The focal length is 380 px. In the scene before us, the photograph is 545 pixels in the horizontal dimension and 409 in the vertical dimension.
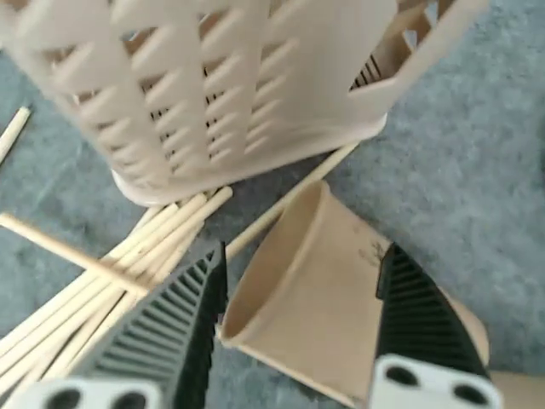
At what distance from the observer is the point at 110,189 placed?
190mm

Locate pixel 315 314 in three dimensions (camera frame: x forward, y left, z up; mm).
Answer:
(132, -15, -37)

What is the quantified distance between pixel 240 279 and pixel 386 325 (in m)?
0.104

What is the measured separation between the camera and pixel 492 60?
0.680 feet

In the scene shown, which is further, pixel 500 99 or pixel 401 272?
pixel 500 99

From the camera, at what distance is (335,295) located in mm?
133

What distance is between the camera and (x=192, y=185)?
18.7cm

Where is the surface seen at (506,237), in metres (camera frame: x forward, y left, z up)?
(0.193, -0.117, -0.015)

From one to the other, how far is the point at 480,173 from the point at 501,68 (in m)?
0.060

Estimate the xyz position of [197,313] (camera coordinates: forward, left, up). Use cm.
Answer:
(9.8, 1.9, -2.7)

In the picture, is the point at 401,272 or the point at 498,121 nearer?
the point at 401,272

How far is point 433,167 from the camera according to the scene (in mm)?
196

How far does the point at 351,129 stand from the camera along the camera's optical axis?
195 mm

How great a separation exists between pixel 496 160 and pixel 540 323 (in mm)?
83

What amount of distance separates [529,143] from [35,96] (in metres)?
0.256

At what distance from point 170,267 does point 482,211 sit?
6.18 inches

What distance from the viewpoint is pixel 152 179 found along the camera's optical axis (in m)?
0.164

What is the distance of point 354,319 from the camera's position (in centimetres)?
13.4

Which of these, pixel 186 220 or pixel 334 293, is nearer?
pixel 334 293

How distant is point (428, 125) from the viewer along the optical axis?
0.199m

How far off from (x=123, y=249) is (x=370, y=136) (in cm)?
13.4
